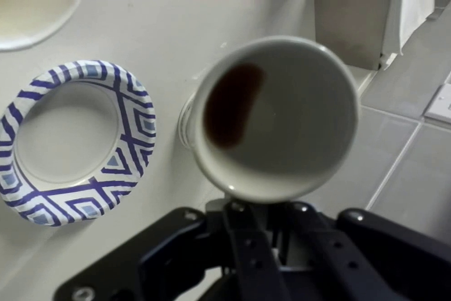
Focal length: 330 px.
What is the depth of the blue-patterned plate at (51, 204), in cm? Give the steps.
True size: about 14.5 cm
Edge pixels: (17, 212), (130, 73)
Size in the image = sqrt((130 - 17)^2 + (212 - 73)^2) = 179 px
Distance from the camera = focal length * true size / size in the image = 330 * 14.5 / 179 = 26.7 cm
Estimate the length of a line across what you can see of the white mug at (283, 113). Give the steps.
True size: about 6.6 cm
Edge pixels: (201, 170), (348, 69)
Size in the image = sqrt((348 - 201)^2 + (170 - 69)^2) = 178 px
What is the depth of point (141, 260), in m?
0.10
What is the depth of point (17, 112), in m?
0.23
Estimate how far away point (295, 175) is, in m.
0.14
